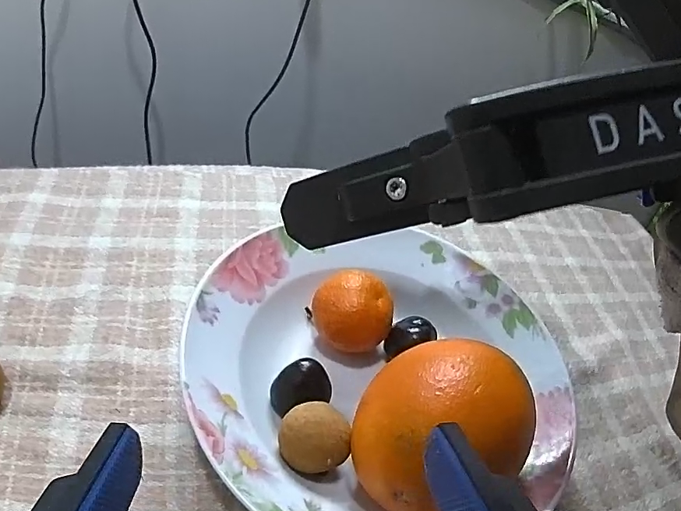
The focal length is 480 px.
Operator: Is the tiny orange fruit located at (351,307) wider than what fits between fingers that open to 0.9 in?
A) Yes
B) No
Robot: A
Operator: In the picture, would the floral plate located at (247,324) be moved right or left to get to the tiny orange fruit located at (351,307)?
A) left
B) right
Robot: B
